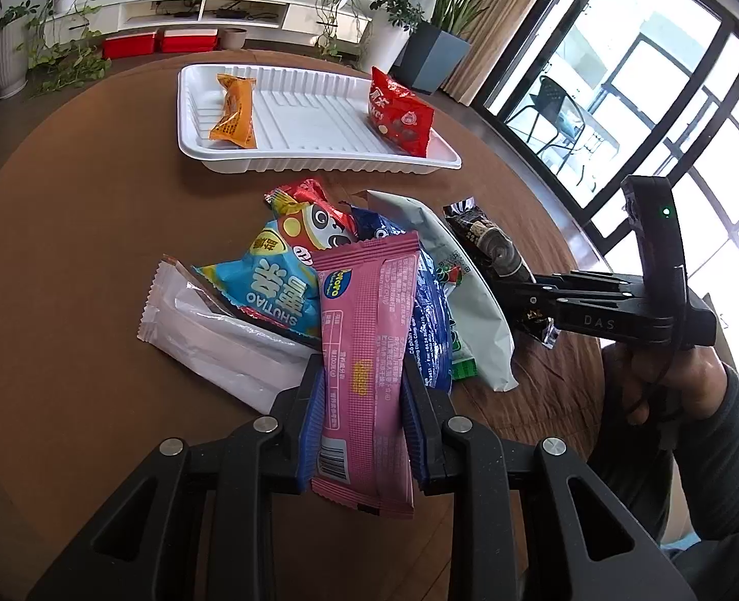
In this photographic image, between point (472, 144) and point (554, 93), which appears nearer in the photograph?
point (472, 144)

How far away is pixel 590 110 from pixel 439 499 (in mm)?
2706

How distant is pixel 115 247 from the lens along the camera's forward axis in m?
0.146

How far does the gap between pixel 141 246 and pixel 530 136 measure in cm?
277.5

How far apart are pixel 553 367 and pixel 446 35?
222.6 cm

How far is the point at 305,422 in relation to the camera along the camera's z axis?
7.8 cm

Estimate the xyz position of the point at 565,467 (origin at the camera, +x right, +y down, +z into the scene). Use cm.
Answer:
(4.7, 4.0, 5.7)

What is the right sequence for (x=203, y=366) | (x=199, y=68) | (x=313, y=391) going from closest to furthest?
(x=313, y=391) → (x=203, y=366) → (x=199, y=68)

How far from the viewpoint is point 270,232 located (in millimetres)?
148

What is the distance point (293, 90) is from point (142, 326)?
1.082 feet

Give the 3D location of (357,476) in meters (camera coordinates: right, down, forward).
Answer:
(-0.004, 0.067, 0.106)

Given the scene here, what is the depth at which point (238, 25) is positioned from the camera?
1.192 metres

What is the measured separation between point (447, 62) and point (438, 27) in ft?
0.990

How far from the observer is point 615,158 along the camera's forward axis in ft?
5.351

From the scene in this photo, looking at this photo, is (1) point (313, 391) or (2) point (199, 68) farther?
(2) point (199, 68)

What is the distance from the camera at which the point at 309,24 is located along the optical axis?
1.264 meters

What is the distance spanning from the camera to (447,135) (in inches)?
16.47

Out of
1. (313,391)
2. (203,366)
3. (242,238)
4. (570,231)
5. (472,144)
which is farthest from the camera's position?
(570,231)

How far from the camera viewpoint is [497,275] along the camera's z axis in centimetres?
22.4

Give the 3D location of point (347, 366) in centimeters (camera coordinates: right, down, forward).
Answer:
(-0.8, 2.4, 11.5)

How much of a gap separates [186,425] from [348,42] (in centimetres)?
217.5

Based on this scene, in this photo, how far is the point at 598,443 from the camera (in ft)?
0.701

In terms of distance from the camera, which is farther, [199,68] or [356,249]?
[199,68]
